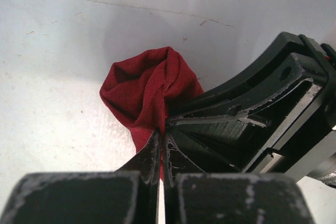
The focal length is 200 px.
Q: Along the gripper's axis, how far is the napkin @ (152, 89) ahead of the jaws, in cm?
A: 1.7 cm.
